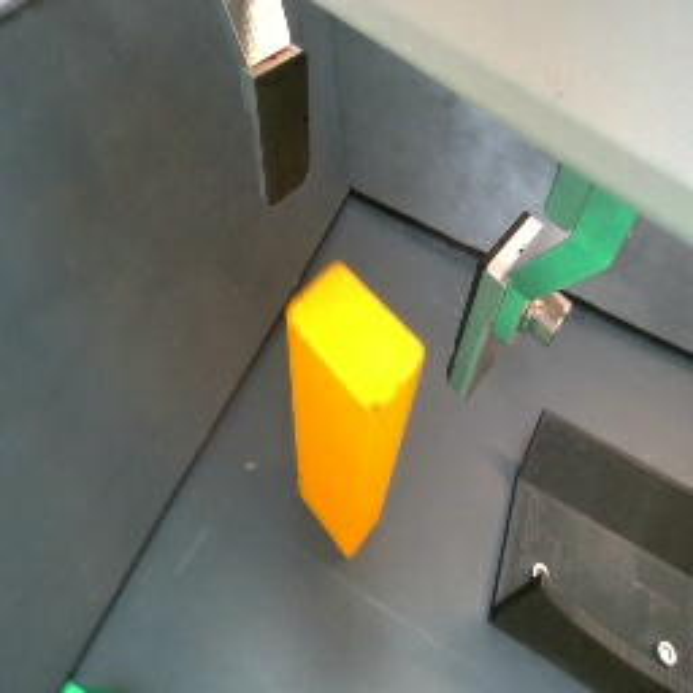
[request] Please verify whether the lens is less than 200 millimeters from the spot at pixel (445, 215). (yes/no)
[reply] no
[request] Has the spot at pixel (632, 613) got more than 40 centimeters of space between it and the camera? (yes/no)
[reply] no
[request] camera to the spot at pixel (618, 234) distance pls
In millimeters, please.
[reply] 84 millimeters
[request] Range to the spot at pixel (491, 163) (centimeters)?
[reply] 38.2 centimeters
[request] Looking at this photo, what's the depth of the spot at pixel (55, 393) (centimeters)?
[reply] 23.7 centimeters
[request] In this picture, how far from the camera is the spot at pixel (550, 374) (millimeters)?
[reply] 345 millimeters
